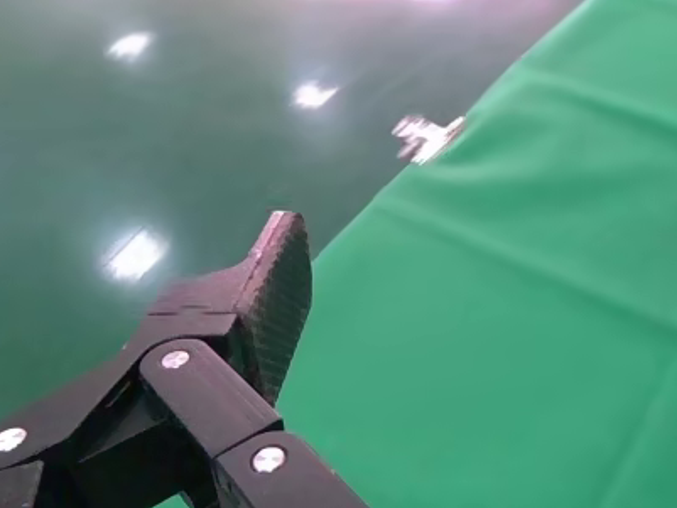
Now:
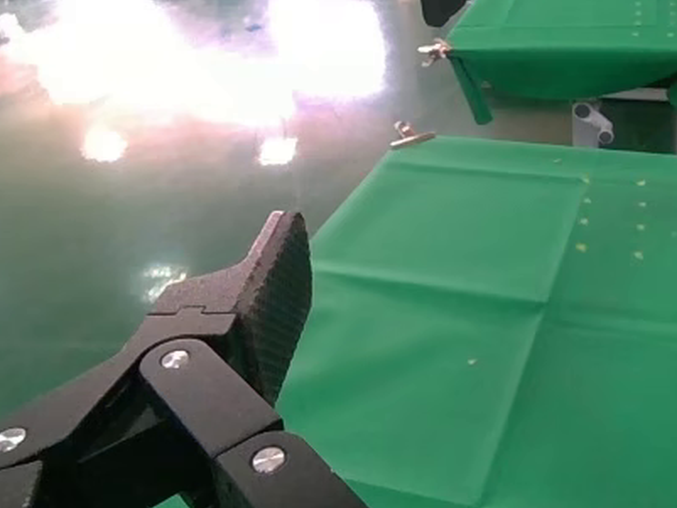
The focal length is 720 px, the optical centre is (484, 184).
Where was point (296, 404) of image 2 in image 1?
[504, 205]
